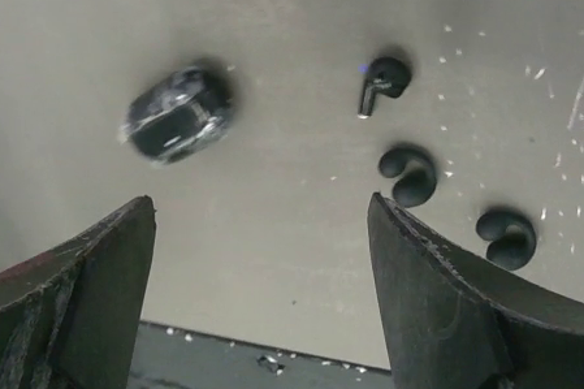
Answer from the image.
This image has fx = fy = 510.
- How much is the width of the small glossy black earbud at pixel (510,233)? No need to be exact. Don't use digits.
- two centimetres
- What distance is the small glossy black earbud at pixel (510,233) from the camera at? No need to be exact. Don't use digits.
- twenty-two centimetres
